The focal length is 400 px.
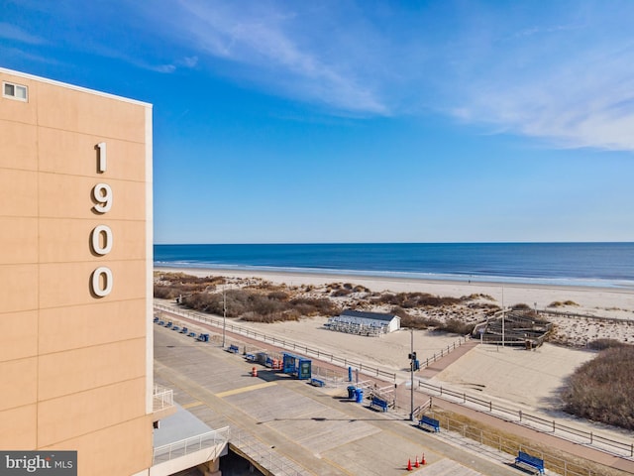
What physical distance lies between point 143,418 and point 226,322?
4022cm

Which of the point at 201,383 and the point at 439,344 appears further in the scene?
the point at 439,344

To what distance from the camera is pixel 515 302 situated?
7138cm

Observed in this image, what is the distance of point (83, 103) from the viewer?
12680mm

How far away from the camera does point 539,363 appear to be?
3688 centimetres

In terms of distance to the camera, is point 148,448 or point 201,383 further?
point 201,383

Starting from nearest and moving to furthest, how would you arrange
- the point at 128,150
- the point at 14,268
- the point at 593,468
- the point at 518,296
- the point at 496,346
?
the point at 14,268 < the point at 128,150 < the point at 593,468 < the point at 496,346 < the point at 518,296

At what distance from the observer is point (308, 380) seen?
29344 mm

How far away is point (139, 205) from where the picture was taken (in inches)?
562

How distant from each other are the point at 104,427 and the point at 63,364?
2.85 m

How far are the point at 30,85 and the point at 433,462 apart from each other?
67.8ft

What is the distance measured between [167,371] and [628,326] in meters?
55.6

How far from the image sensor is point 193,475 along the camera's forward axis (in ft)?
63.2

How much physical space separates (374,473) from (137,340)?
1123cm

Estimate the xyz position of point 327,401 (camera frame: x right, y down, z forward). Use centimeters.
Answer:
(65, 1024, 2544)

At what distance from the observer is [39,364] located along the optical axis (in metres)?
12.1

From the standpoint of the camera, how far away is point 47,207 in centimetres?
1205

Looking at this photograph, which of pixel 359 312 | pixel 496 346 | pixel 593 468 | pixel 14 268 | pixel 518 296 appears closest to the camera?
pixel 14 268

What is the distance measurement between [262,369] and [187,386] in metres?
6.30

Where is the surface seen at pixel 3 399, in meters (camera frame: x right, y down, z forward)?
(-8.91, 4.58, 11.51)

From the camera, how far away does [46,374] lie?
12.2 meters

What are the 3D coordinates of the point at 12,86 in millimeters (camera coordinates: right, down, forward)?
(-8558, -4244, 11375)

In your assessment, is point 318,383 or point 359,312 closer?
point 318,383
